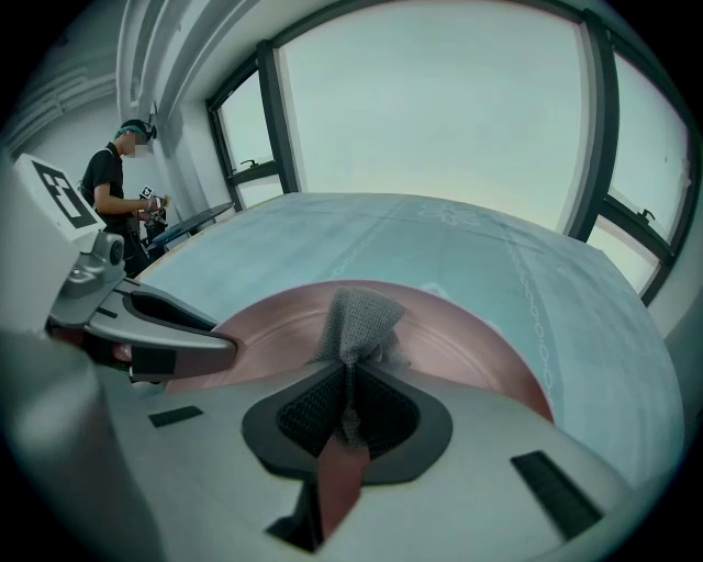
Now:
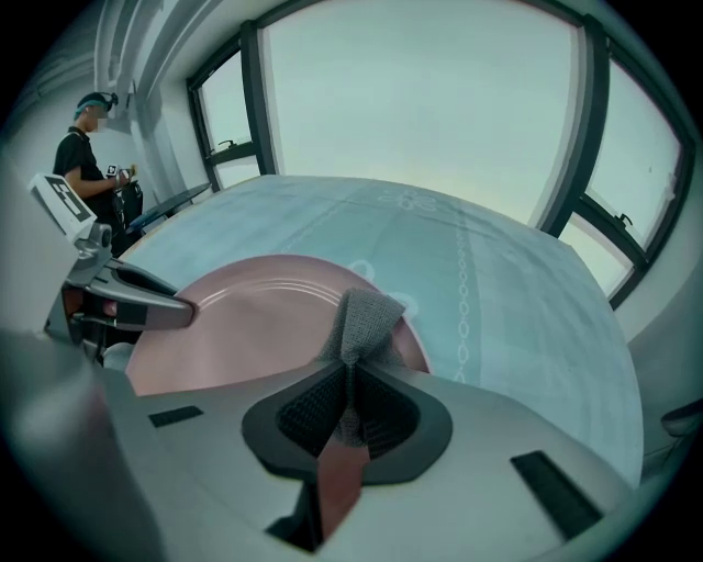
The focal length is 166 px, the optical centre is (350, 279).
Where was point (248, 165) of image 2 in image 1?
[271, 184]
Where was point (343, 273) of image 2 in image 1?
[431, 303]
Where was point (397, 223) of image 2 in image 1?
[449, 240]
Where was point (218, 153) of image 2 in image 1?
[239, 172]
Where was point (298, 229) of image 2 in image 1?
[346, 249]
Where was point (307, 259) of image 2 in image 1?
[385, 286]
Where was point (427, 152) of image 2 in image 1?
[453, 164]
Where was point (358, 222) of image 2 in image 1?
[410, 239]
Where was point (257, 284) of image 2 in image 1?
[319, 317]
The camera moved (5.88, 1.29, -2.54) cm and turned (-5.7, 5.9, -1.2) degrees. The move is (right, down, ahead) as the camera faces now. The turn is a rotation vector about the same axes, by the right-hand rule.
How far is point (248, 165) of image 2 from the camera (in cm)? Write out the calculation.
Match in image 1: (271, 184)
Lens distortion: too large to triangulate
Estimated depth ≈ 103.0 cm
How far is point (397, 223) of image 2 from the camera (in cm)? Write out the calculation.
Match in image 1: (449, 240)
Lens distortion: too large to triangulate
Estimated depth ≈ 28.8 cm
